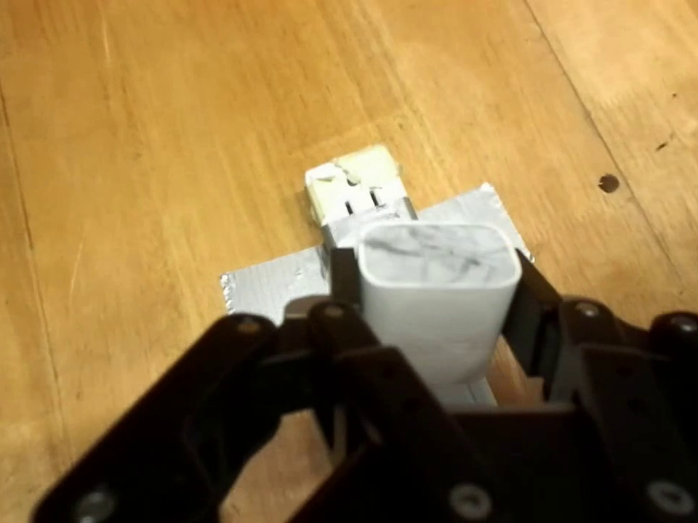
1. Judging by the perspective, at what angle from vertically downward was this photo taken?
~16 deg
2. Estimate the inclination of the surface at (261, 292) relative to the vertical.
~89 deg
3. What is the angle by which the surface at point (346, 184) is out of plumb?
~88 deg
